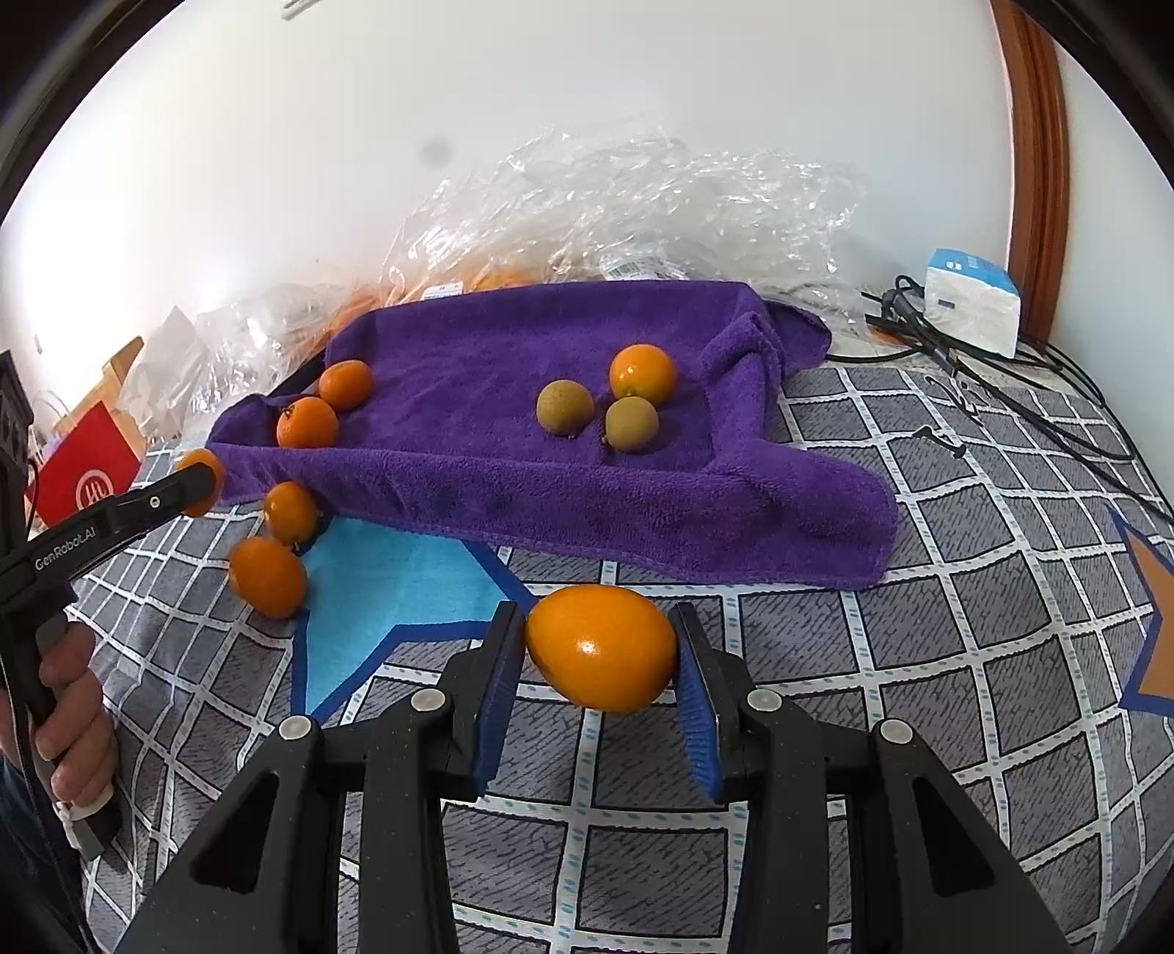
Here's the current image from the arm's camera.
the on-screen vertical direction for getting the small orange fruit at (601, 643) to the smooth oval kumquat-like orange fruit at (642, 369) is up
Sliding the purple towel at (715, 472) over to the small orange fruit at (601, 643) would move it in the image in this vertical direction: down.
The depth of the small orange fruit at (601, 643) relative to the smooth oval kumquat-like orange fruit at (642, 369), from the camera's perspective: closer.
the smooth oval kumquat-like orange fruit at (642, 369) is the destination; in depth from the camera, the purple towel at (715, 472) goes farther
